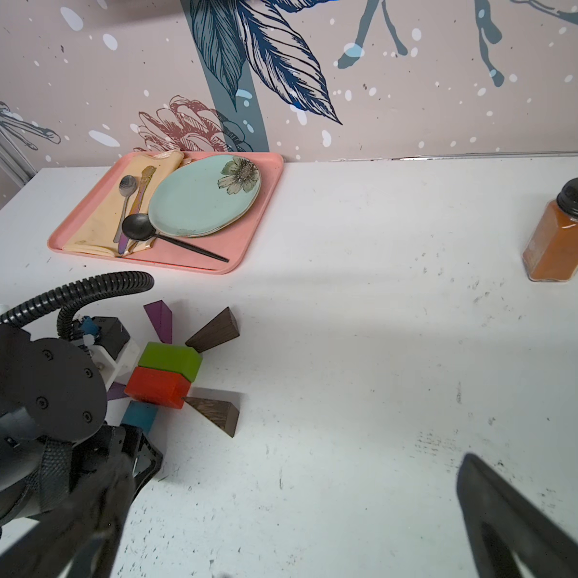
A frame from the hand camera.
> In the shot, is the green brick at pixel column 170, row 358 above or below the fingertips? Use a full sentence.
The green brick at pixel column 170, row 358 appears above the fingertips in the shot.
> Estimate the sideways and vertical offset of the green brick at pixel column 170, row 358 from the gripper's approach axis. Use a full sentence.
The alignment correction needed for the green brick at pixel column 170, row 358 in the tool frame is 14.5 centimeters to the left and 14.6 centimeters down.
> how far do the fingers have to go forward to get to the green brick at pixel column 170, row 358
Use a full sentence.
To be level with the green brick at pixel column 170, row 358, the gripper must still advance 23.4 centimeters.
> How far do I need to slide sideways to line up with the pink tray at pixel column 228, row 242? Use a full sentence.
Lining my fingers up with the pink tray at pixel column 228, row 242 takes a sideways move of 10.7 centimeters to the left.
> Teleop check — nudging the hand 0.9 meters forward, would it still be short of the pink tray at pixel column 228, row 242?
No.
